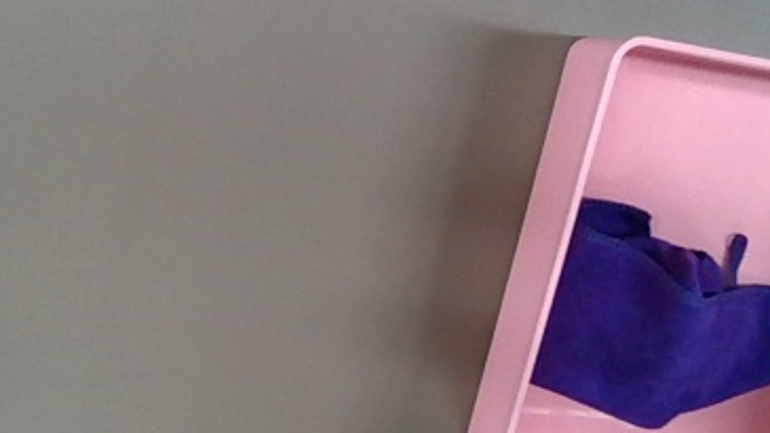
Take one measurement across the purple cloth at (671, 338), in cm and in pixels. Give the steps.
True span ≈ 12.5 cm
Opposite edges: (647, 428), (695, 251)
Apparent span = √((695 − 647)² + (428 − 251)²) = 183 px
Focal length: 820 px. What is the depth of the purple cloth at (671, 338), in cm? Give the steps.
Distance from the camera = focal length × true span ÷ apparent span = 820 × 12.5 ÷ 183 = 56.0 cm
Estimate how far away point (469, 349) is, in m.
0.566
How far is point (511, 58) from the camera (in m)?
0.504
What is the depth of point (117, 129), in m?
0.522
